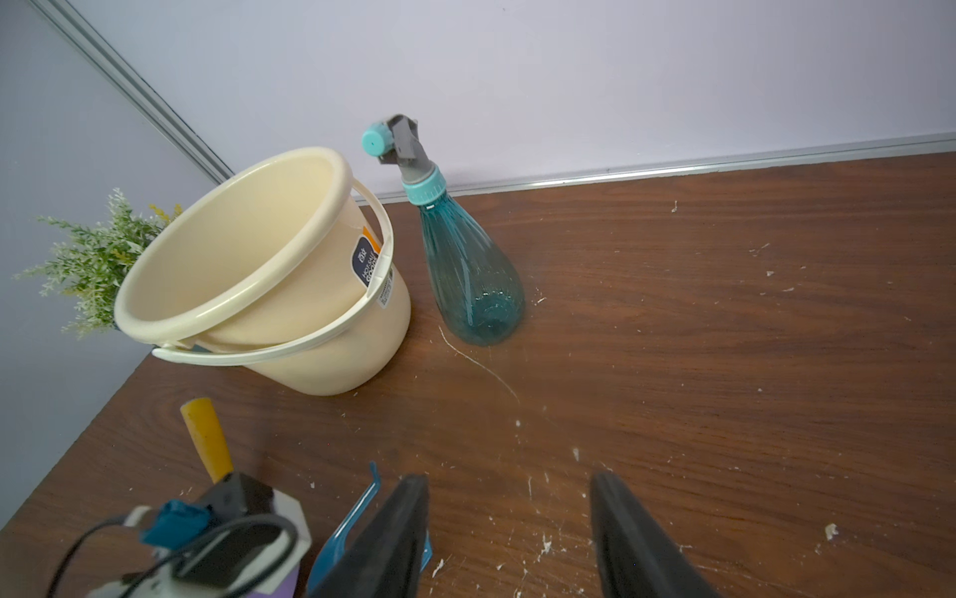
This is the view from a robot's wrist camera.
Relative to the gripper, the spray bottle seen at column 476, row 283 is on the left.
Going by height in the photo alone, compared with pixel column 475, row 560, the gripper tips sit higher.
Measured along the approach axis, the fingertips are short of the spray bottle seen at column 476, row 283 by 23.1 centimeters.
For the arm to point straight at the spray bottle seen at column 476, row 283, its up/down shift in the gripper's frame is 4.2 centimeters down.
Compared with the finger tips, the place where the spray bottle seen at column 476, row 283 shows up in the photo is higher.
